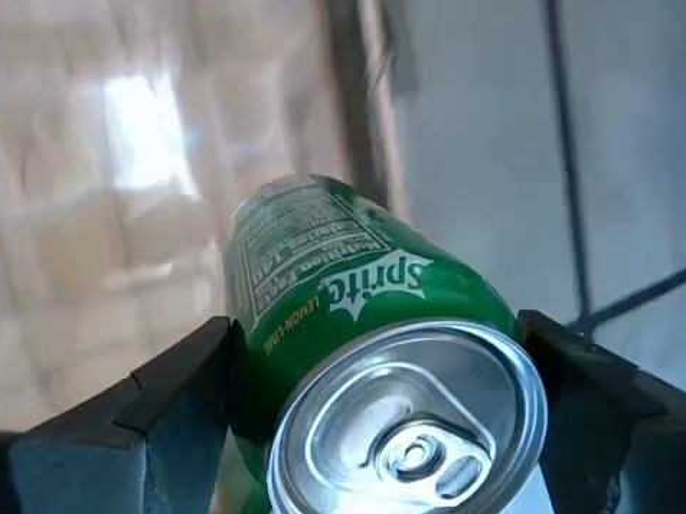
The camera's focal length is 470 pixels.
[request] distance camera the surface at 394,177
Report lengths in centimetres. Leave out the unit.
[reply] 37.1
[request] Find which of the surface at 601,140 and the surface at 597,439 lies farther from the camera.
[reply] surface at 601,140
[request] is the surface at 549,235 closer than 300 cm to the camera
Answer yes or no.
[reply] Yes
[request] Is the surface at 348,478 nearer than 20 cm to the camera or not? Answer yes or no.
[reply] Yes
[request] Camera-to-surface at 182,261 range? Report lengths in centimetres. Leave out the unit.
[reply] 31.1
